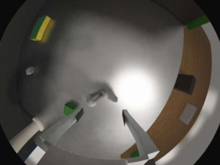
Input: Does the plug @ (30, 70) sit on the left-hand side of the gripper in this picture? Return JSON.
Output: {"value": true}
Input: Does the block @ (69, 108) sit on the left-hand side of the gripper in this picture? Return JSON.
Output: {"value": true}
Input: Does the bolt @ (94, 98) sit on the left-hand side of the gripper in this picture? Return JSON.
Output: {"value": true}
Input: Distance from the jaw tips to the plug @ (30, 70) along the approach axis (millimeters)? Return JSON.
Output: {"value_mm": 17}
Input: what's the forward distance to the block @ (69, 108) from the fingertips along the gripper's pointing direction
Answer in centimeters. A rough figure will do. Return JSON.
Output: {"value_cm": 2}
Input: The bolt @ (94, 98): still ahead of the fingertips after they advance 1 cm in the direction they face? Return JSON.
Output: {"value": true}
